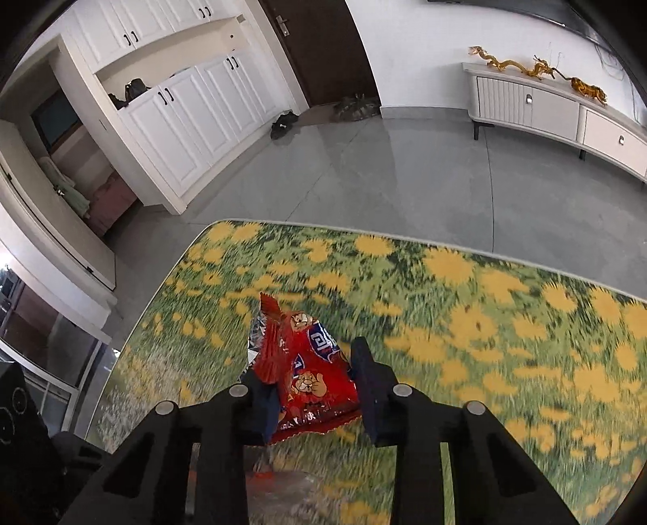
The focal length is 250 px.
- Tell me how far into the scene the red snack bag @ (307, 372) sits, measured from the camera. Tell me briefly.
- Relative to the camera, the red snack bag @ (307, 372) sits at a depth of 10.2cm.
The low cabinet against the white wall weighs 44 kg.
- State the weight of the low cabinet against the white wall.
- The low cabinet weighs 44 kg.
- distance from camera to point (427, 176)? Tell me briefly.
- The camera sees point (427, 176) at a depth of 90.0cm.
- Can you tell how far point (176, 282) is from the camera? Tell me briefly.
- The distance from the camera to point (176, 282) is 23.5cm.
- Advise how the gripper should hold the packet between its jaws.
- Gently, without crushing it
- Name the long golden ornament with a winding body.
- A dragon figurine
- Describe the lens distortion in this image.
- The image has a wide-angle, fisheye look that bends straight lines.
